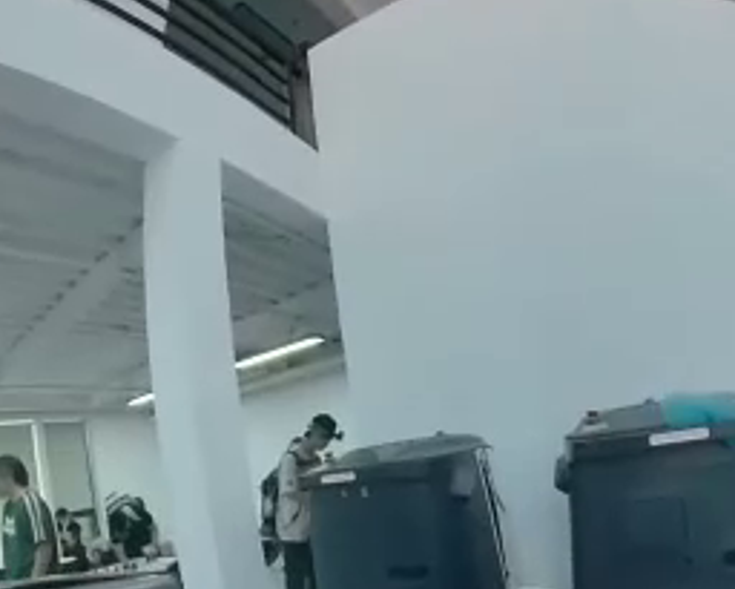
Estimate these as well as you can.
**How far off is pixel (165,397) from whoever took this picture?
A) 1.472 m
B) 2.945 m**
A)

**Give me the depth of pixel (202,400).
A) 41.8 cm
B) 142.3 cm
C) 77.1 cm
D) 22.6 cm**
B)

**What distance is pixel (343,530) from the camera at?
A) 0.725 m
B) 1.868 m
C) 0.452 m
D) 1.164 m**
D)

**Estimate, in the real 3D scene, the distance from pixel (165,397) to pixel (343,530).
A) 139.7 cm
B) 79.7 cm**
B)

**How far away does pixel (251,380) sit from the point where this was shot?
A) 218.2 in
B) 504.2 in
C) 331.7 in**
A)

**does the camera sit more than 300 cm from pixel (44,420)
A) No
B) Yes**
B)

